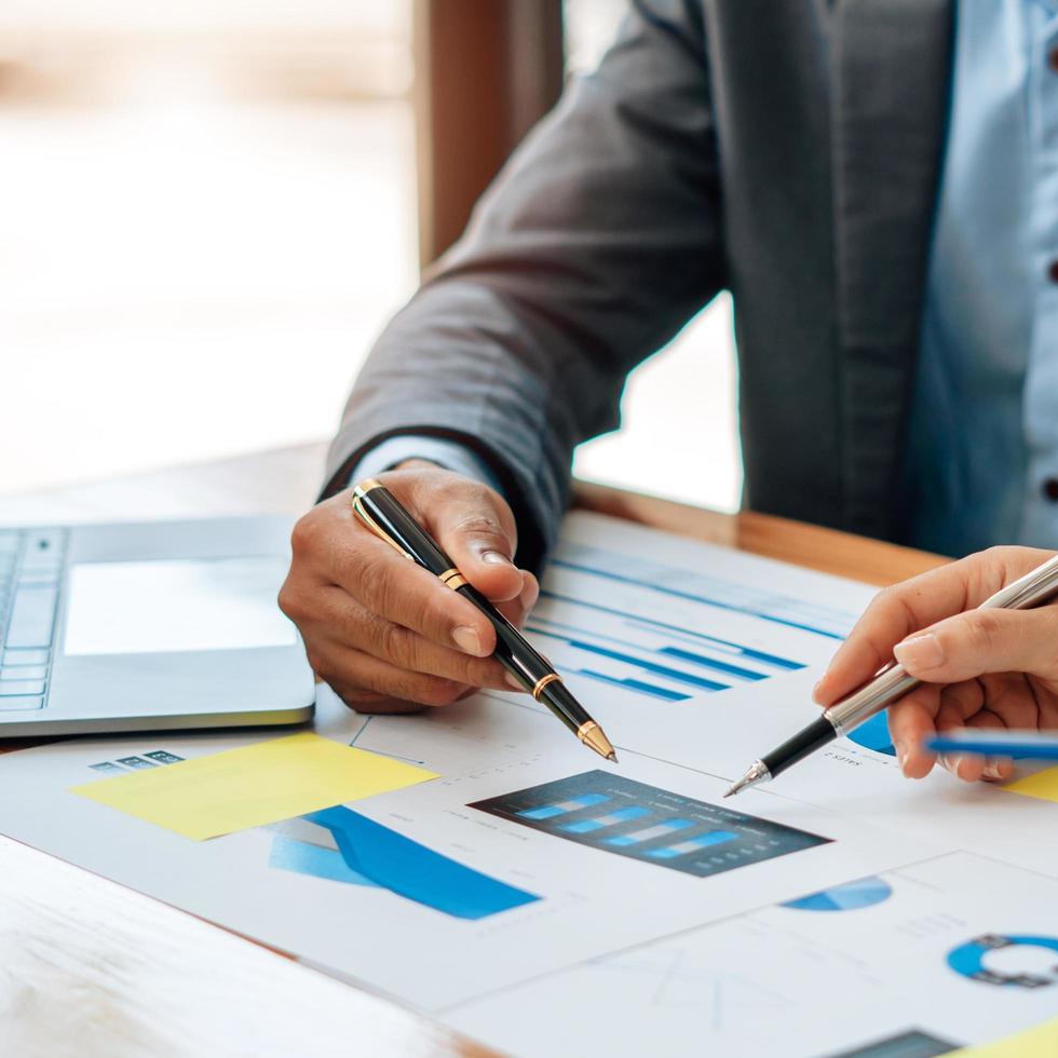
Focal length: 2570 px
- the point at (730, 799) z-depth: 72.7 centimetres
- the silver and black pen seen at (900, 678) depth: 74.6 centimetres
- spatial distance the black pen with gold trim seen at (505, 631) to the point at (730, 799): 9.5 centimetres
